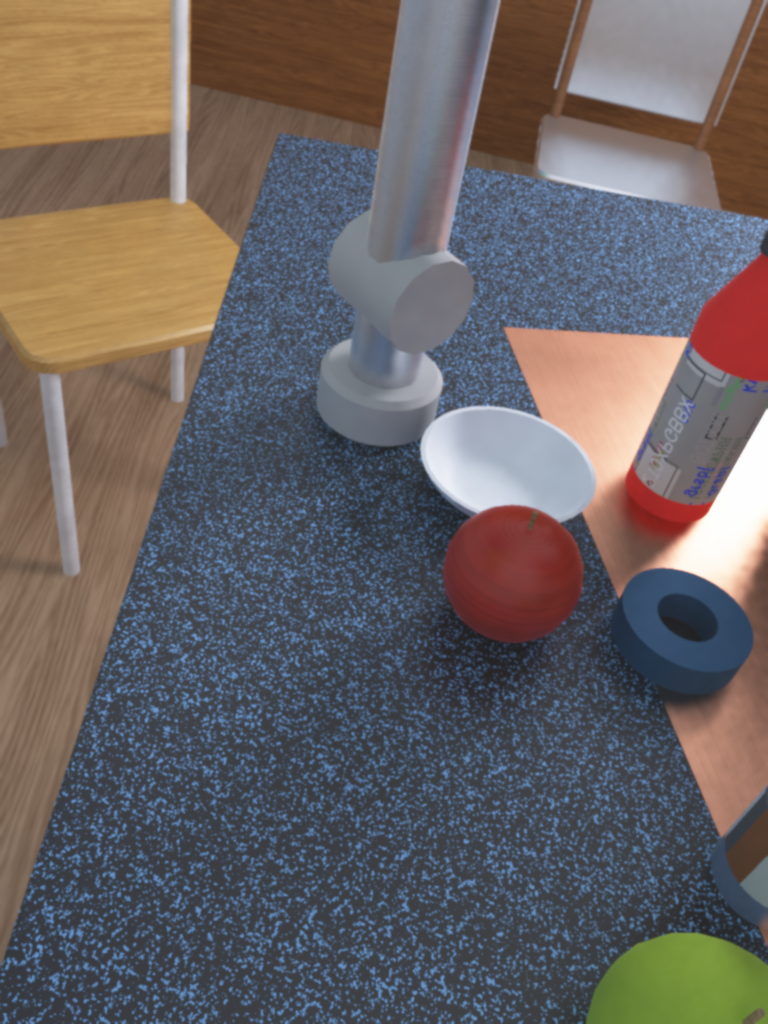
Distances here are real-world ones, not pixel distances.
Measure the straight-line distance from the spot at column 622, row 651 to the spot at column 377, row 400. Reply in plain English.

Straight-line distance, the spot at column 622, row 651 to the spot at column 377, row 400: 19.8 cm.

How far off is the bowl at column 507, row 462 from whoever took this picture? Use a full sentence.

The bowl at column 507, row 462 lies at roughly 55.8 cm from the camera.

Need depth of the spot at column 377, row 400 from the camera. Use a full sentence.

From the lens, the spot at column 377, row 400 is about 53.2 cm away.

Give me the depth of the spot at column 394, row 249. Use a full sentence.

The spot at column 394, row 249 sits 48.0 cm from the camera.

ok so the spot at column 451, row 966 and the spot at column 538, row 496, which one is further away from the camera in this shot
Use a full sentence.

Looking at the spot at column 451, row 966 and the spot at column 538, row 496, the one further back is the spot at column 538, row 496.

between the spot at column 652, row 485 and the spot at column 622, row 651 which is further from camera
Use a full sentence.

In this photo, of the spot at column 652, row 485 and the spot at column 622, row 651, the more distant one is the spot at column 652, row 485.

